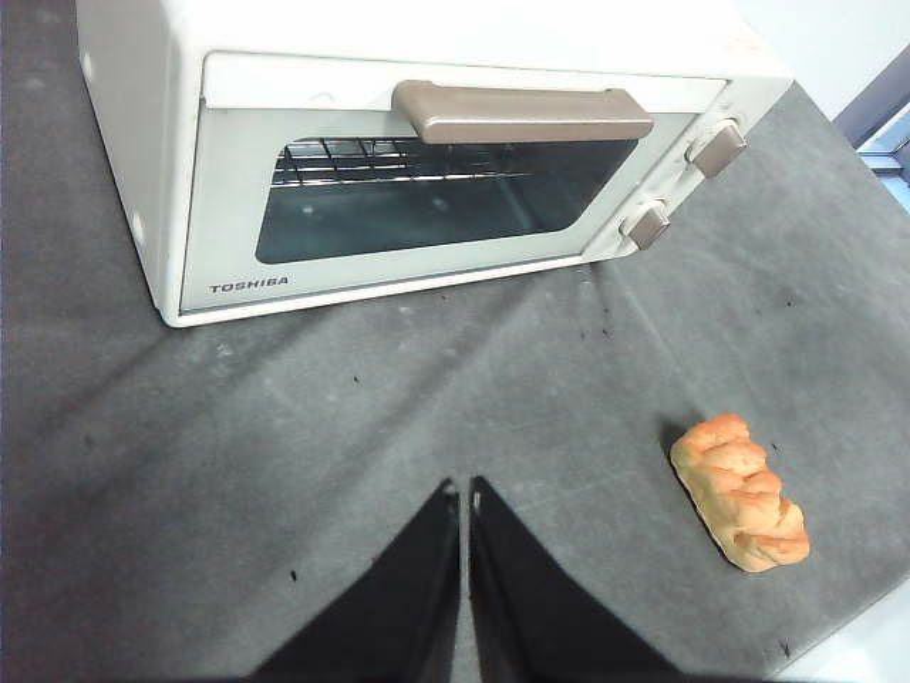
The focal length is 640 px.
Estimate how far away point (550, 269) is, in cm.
52.8
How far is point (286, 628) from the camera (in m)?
0.31
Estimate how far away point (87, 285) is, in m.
0.36
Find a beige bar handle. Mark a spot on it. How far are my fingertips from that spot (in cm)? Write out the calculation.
Where the fingertips would meet: at (465, 472), depth ≈ 13.3 cm
Beige bar handle: at (519, 113), depth ≈ 27.7 cm
Ahead = object depth - fingertip depth = 27.7 - 13.3 = 14.4 cm
Right of the fingertips ≈ 2.3 cm
Down from the fingertips ≈ -12.5 cm
Distance = sqrt(ahead^2 + right^2 + down^2) = sqrt(14.4^2 + 2.3^2 + (-12.5)^2) = 19.2 cm
